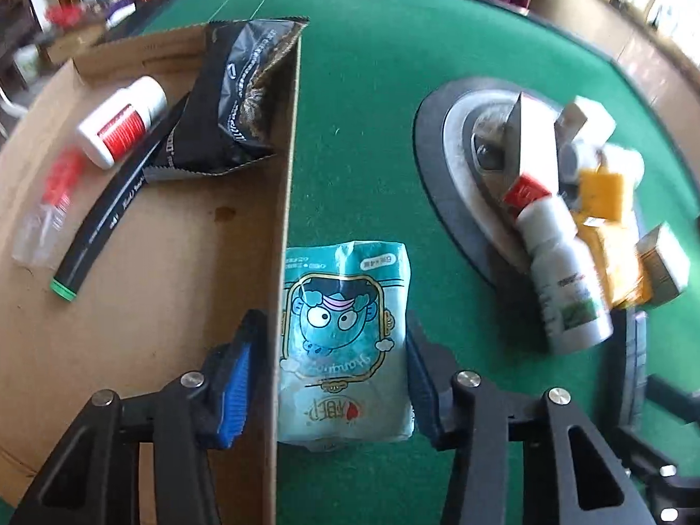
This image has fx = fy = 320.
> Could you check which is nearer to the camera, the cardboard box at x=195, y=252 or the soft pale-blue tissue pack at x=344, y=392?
That's the soft pale-blue tissue pack.
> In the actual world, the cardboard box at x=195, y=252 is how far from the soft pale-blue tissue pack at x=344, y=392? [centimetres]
9 centimetres or so.
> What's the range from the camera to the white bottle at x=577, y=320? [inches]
Estimated at 4 inches.
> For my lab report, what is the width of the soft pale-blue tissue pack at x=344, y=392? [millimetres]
42 millimetres, roughly.
